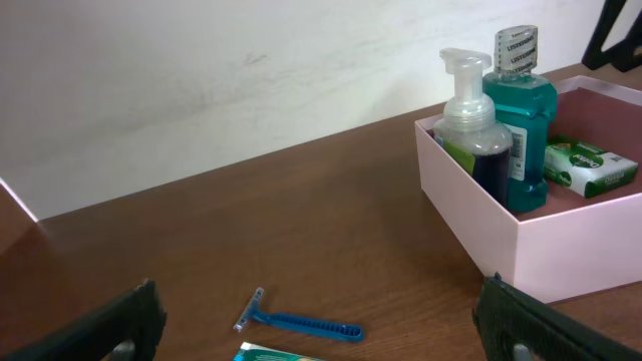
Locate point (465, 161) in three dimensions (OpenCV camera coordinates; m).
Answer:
(0.129, -0.018, 0.292)

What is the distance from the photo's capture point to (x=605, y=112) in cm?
33.7

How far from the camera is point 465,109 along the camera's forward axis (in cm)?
28.2

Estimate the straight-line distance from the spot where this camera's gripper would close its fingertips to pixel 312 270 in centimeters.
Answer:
25.7

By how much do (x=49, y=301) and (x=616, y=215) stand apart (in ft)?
1.946

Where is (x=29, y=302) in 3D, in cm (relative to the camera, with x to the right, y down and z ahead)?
(-38.6, 15.9, 42.5)

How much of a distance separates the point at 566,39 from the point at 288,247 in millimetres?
632

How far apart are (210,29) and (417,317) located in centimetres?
51.3

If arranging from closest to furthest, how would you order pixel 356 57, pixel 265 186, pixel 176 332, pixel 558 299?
pixel 558 299 < pixel 176 332 < pixel 265 186 < pixel 356 57

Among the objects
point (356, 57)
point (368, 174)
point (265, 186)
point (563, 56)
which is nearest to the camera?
point (368, 174)

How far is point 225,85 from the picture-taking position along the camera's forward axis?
570mm

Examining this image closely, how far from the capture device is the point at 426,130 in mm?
365

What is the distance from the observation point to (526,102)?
0.275m

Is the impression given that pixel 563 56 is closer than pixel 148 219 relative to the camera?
No

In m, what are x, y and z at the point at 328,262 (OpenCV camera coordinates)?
(0.007, 0.086, 0.348)

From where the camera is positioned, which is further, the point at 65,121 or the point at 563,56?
the point at 563,56

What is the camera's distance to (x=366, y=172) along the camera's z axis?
482 mm

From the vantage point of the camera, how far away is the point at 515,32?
0.877ft

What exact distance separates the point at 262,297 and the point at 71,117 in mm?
504

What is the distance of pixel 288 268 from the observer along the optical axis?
1.170ft

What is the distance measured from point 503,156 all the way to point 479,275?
0.106 m

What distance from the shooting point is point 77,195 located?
0.638 m

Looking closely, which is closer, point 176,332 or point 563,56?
point 176,332

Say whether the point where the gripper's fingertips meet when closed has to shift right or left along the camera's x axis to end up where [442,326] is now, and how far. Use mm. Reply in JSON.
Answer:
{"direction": "right", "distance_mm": 97}

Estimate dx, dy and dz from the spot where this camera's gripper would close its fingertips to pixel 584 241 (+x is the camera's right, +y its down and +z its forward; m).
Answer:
(0.177, 0.006, 0.121)

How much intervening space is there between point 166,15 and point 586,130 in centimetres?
60.1

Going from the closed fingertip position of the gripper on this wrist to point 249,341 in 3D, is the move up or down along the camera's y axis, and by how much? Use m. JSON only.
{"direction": "down", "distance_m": 0.109}
